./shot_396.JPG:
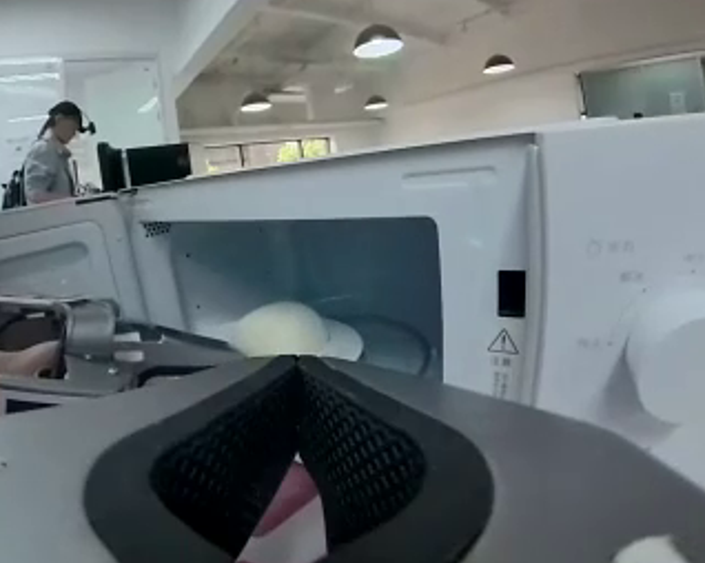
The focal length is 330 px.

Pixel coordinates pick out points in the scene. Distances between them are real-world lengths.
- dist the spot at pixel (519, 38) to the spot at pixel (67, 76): 5.91 metres
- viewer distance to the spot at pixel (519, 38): 4.03 metres
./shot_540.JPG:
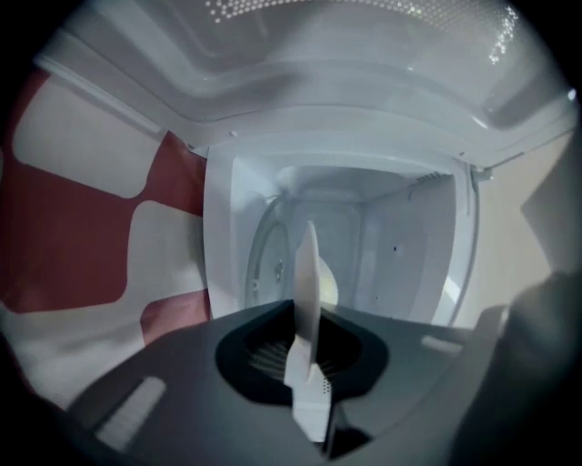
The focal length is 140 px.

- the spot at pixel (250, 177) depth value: 0.12 metres
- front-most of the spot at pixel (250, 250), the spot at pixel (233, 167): the spot at pixel (233, 167)
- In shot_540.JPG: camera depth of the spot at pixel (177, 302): 0.09 metres
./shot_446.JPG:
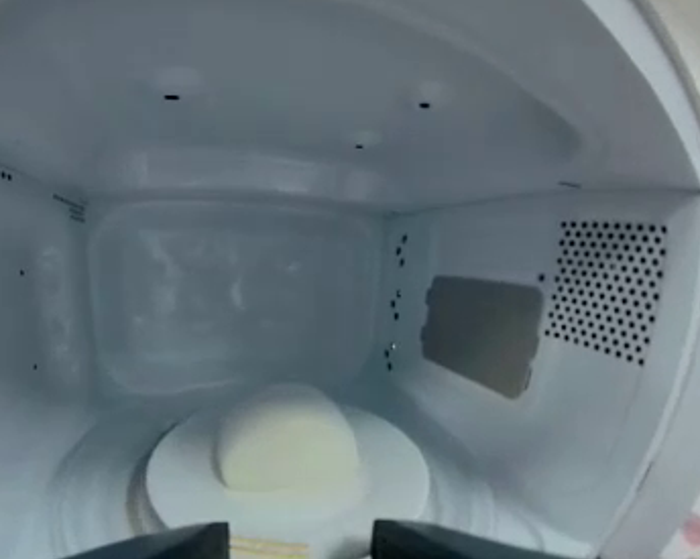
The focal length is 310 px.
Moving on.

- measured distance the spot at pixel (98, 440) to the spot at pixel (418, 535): 0.22 metres
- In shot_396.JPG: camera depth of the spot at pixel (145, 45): 2.20 metres
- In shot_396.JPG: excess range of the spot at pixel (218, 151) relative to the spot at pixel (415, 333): 3.79 metres
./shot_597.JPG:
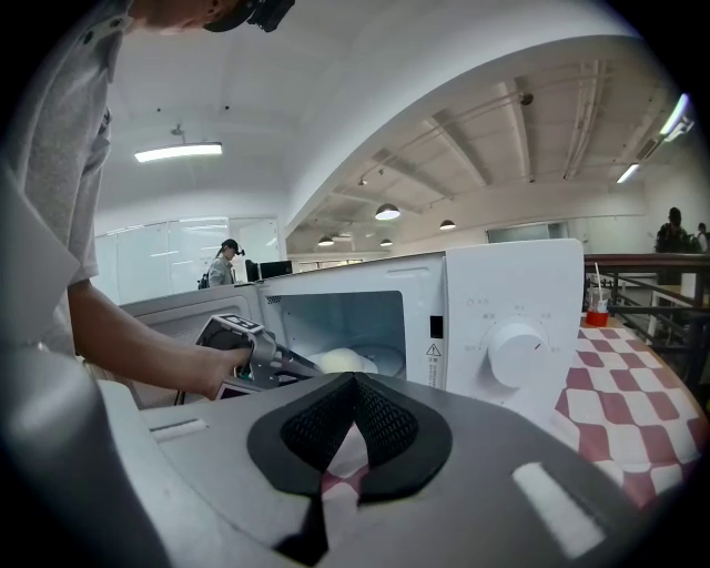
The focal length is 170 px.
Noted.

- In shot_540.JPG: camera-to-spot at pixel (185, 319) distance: 0.09 metres
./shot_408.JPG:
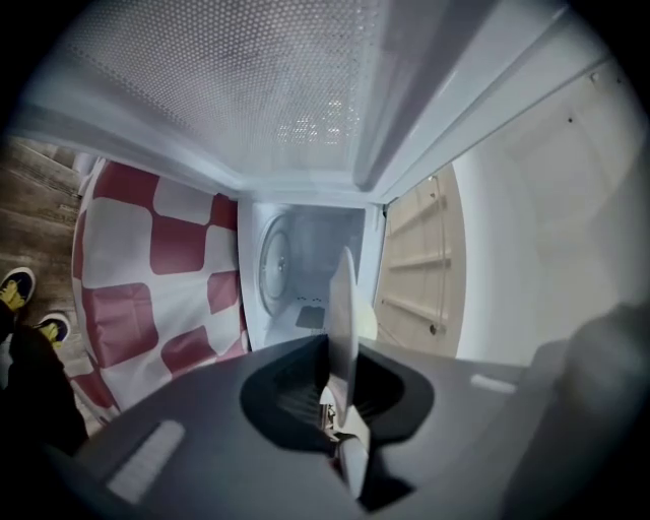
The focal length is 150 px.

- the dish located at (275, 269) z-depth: 0.35 metres
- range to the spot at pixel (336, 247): 0.50 metres
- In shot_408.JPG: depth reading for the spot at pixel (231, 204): 0.23 metres
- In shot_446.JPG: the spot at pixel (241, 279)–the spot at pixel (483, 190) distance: 0.21 metres
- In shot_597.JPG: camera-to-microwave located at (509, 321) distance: 0.08 metres
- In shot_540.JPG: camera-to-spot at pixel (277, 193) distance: 0.20 metres
